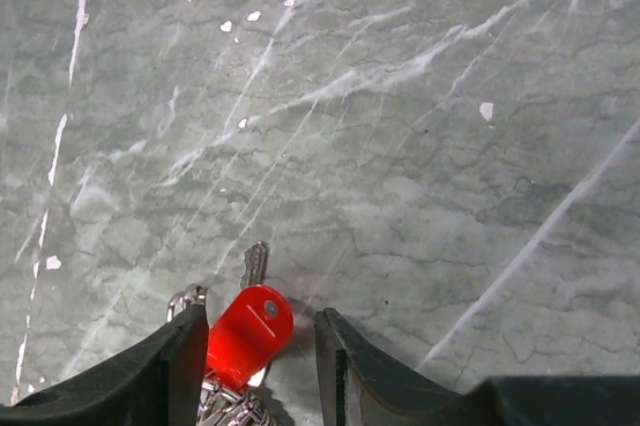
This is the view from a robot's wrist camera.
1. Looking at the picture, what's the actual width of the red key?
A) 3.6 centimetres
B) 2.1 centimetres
B) 2.1 centimetres
